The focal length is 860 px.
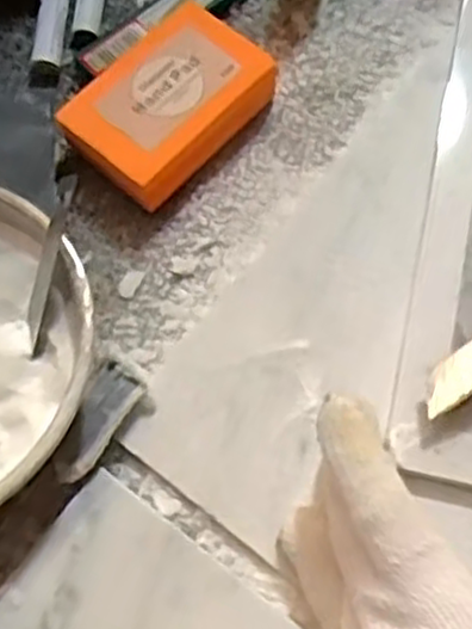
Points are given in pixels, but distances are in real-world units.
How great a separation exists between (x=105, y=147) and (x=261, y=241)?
0.277 ft

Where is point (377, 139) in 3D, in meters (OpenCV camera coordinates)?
(0.070, -0.087, 0.419)

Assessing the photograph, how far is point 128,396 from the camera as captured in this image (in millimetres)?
366

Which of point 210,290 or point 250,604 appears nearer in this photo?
point 250,604

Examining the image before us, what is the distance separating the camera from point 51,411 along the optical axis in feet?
1.157

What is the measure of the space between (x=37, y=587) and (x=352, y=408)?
0.146m

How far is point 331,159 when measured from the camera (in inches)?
16.65

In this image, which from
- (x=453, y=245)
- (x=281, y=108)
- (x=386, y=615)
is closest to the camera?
(x=386, y=615)

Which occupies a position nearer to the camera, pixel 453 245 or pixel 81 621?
pixel 81 621

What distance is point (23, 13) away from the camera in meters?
0.462

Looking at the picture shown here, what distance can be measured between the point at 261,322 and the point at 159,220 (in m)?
0.076

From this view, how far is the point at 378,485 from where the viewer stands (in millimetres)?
297

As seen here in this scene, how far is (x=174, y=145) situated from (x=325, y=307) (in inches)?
4.07

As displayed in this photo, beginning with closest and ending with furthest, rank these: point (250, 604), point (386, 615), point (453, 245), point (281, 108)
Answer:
point (386, 615) < point (250, 604) < point (453, 245) < point (281, 108)

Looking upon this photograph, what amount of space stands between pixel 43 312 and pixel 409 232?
16.7 cm

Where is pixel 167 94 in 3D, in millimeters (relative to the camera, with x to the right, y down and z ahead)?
(-33, -105, 406)

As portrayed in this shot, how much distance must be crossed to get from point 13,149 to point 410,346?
20.8 cm

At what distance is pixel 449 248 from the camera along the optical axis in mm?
383

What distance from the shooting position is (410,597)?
0.285m

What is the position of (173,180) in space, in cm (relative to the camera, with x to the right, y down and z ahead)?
(-2.9, -6.3, 40.5)

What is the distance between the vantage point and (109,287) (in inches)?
16.06

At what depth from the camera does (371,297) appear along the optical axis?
38.6cm

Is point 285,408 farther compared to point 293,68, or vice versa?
point 293,68
